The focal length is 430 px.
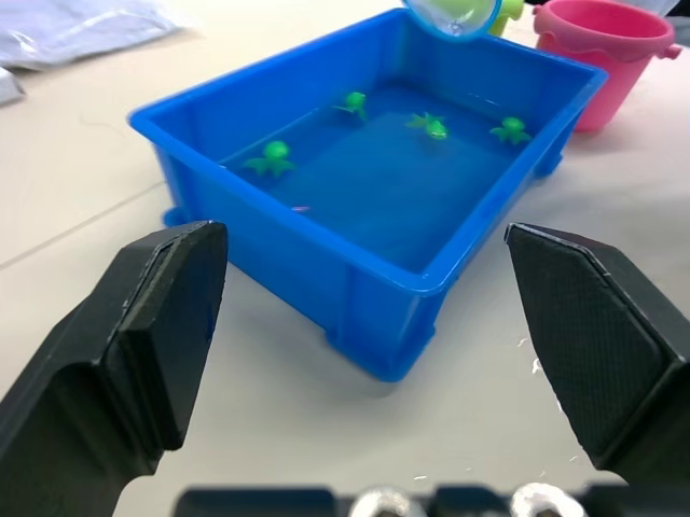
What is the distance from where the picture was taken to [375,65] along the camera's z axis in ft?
1.262

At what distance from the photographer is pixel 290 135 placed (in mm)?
330

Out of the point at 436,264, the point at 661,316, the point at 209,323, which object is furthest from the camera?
the point at 436,264

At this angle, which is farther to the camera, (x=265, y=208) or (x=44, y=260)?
(x=44, y=260)

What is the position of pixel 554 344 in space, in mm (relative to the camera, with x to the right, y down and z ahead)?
(40, 16, 79)

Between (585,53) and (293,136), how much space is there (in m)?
0.268

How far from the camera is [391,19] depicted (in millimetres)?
369

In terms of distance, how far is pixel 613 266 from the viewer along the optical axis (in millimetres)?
69

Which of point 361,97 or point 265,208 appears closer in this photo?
point 265,208

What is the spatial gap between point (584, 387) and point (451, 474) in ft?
0.433

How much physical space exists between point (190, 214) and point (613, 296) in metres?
0.234

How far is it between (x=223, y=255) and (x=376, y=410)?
0.447ft

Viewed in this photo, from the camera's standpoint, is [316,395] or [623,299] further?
[316,395]

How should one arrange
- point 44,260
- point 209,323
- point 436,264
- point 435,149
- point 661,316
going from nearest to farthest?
point 661,316
point 209,323
point 436,264
point 44,260
point 435,149

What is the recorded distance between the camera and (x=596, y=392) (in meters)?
0.067

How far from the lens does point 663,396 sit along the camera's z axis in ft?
0.188

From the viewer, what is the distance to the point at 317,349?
22.5 centimetres

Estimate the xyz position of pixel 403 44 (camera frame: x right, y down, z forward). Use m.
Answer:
(0.056, -0.200, 0.396)

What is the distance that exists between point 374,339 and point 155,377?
0.498 ft

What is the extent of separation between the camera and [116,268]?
67 millimetres

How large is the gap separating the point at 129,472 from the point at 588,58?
1.462ft

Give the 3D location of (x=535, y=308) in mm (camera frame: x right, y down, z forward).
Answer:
(40, 11, 87)

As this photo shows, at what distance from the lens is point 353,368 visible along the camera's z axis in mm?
219
